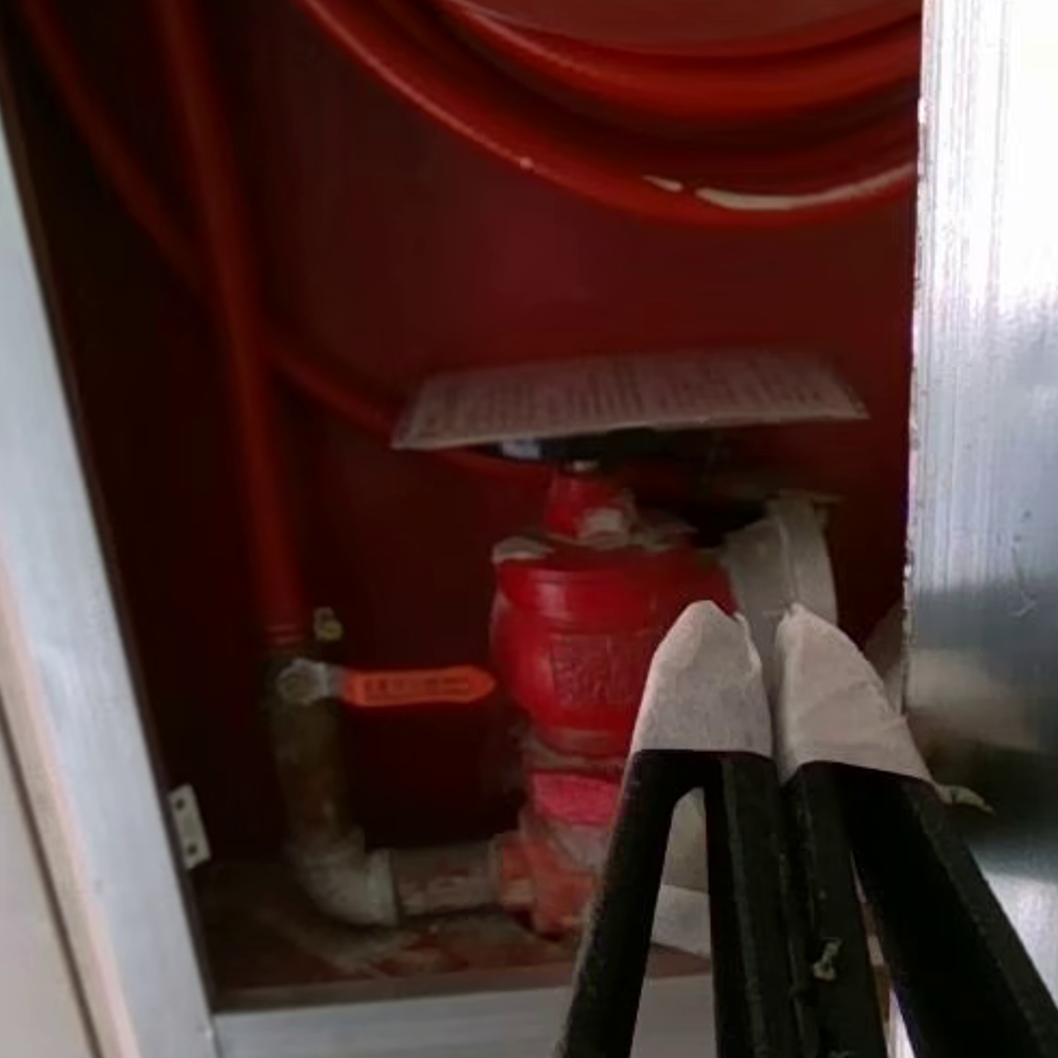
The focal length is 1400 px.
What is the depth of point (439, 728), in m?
0.745
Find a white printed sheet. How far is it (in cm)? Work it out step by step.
Location: (627, 398)
Edges: (404, 411), (841, 379)
Size in pixels = sqrt((841 - 404)^2 + (411 - 379)^2) = 438 px
True size: about 19.6 cm
Distance from the camera = focal length * true size / size in pixels = 1400 * 19.6 / 438 = 62.6 cm
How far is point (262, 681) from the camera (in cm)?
69.3
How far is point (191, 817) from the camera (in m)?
0.653
